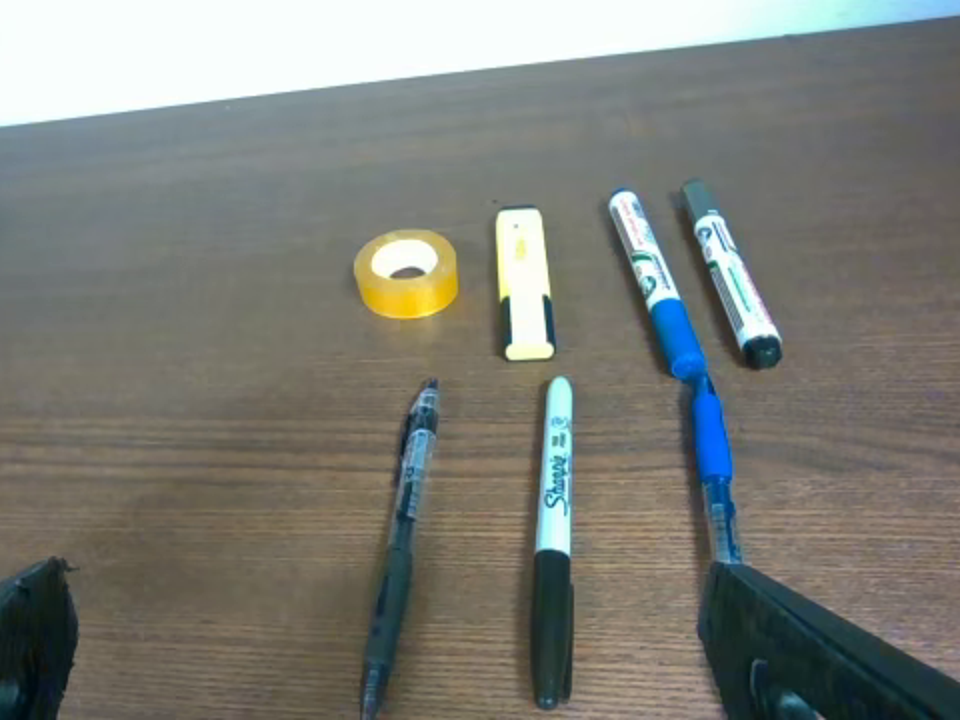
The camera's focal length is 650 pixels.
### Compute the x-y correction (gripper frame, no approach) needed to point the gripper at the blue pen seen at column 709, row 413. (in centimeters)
Right: 12.5cm, then down: 5.6cm.

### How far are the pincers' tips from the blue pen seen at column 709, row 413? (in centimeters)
Approx. 20.7cm.

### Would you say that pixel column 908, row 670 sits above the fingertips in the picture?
No.

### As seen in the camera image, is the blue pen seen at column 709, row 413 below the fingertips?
No.

